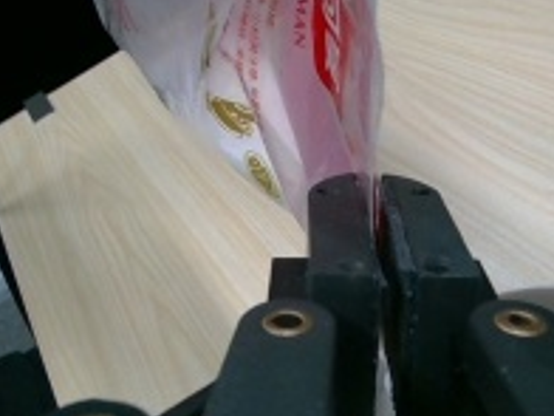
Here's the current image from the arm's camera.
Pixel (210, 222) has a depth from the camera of 37.7 centimeters.
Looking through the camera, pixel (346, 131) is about 10.3 centimeters away.
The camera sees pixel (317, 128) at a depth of 11.2 centimeters.
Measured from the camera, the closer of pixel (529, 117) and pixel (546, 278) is pixel (546, 278).
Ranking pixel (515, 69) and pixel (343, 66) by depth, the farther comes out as pixel (515, 69).
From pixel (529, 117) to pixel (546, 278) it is 11.1 centimeters.
